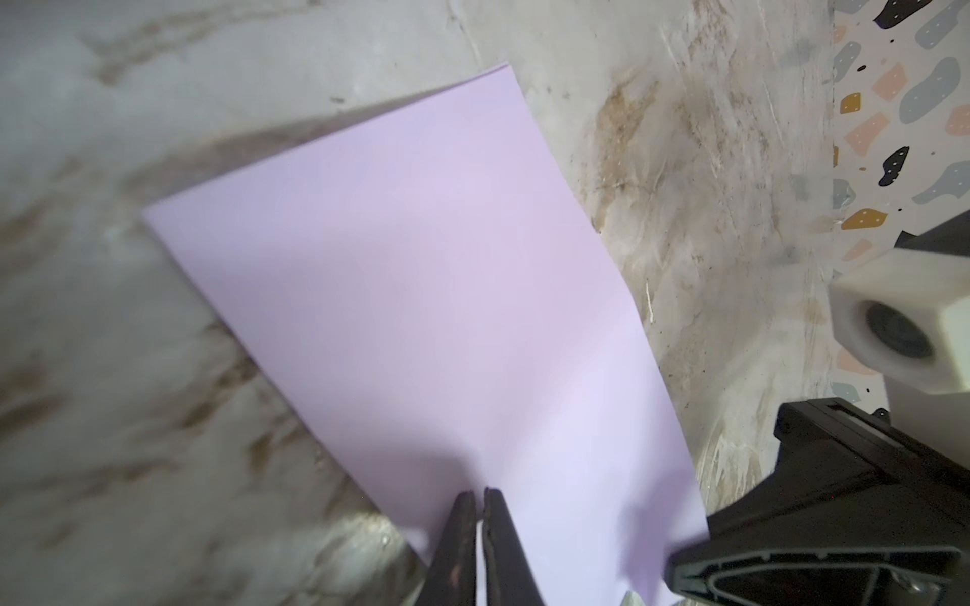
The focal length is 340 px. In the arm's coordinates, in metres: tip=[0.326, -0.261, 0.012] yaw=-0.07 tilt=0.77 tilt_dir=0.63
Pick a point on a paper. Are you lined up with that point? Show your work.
Paper: at (399, 259)
Spot straight below the gripper: (467, 510)
Error right in the image ≈ -0.022 m
Error up in the image ≈ 0.065 m
Image right, in the arm's axes = (cos(yaw), sin(yaw)) = (cos(-0.07), sin(-0.07)) = (0.998, -0.070)
Image up, in the arm's axes = (-sin(yaw), cos(yaw)) = (0.070, 0.998)
Move = error right · image right + error up · image up = -0.022 · (0.998, -0.070) + 0.065 · (0.070, 0.998) = (-0.017, 0.066) m
Goal = tip + move = (0.326, -0.261) + (-0.017, 0.066) = (0.309, -0.195) m
Distance to move = √((-0.017)² + 0.066²) = 0.068 m
Lined up (within 0.02 m)? 0.068 ≥ 0.02, so no
